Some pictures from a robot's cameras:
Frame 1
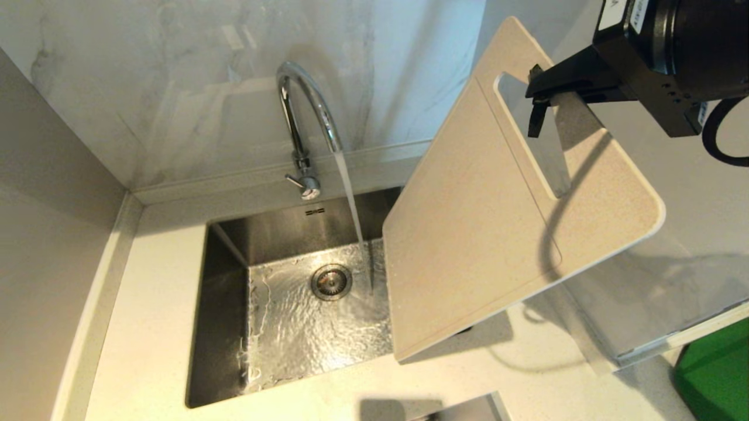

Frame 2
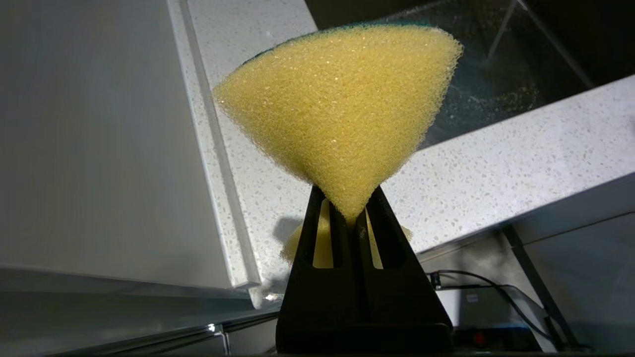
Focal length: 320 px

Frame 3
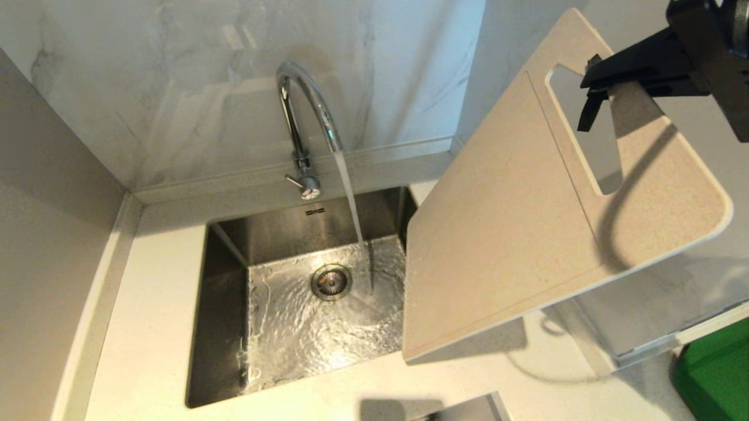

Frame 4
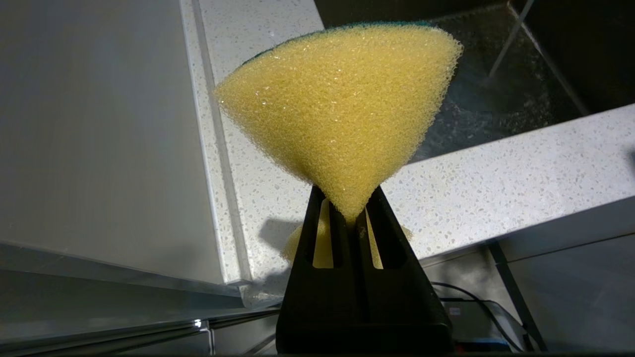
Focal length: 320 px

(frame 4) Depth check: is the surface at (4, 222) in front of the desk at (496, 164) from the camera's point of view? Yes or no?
yes
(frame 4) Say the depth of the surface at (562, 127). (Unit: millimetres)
369mm
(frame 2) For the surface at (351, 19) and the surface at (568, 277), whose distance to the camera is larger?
the surface at (568, 277)
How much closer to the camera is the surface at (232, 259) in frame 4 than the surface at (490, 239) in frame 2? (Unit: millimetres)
855mm
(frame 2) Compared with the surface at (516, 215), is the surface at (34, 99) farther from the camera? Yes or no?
no
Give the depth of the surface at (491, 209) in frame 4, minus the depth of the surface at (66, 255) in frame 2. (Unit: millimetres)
219mm
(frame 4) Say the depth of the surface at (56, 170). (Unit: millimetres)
117mm
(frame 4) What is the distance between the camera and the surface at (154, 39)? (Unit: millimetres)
264mm
